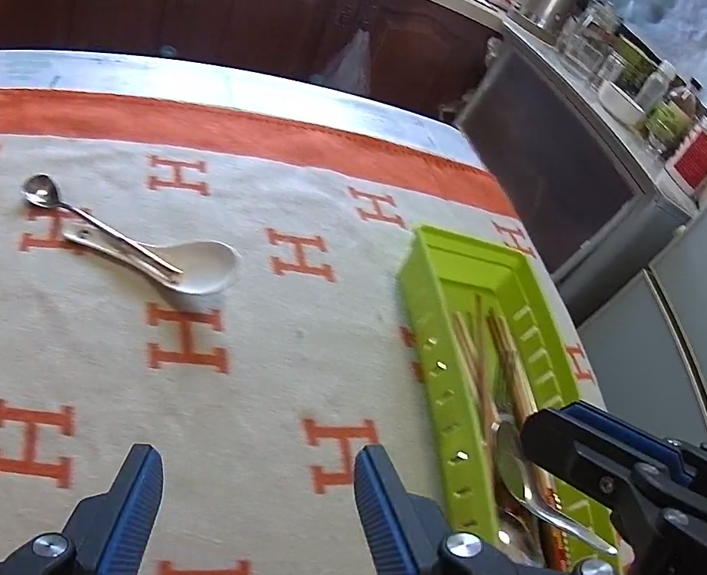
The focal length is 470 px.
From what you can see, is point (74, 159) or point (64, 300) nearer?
point (64, 300)

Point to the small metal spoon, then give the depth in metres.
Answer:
(43,192), 0.269 metres

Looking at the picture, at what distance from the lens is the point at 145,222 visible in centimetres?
30.0

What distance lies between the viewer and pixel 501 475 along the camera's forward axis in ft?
0.902

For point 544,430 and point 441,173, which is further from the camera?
point 441,173

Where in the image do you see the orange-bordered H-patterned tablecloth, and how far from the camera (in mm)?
[27,336], 215 mm

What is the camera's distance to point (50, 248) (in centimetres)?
25.5

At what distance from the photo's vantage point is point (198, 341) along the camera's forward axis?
0.263m

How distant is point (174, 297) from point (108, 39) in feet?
3.007

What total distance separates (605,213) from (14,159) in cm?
86.5

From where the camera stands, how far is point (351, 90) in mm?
1082

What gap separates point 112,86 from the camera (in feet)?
1.280

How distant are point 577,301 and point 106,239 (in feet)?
2.732

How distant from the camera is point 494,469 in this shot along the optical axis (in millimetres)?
276

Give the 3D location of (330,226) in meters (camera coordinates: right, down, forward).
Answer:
(-0.018, -0.048, 0.374)

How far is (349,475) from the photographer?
25.2 cm

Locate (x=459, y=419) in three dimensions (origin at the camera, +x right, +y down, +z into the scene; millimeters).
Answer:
(65, 76, 268)

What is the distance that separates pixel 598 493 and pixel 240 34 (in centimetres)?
109.0

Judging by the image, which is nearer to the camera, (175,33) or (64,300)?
(64,300)
